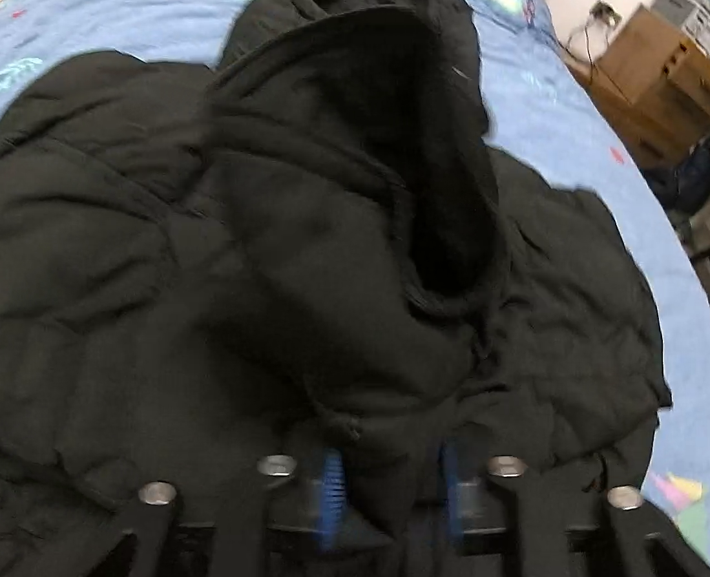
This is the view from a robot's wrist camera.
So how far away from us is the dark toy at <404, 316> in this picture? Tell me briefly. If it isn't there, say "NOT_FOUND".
NOT_FOUND
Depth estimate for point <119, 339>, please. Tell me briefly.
Close to 16.1cm.
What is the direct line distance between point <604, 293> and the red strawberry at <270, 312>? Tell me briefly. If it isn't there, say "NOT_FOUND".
NOT_FOUND
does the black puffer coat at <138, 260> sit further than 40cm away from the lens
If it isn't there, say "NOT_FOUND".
no
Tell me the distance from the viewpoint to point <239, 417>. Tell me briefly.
About 14.8cm.
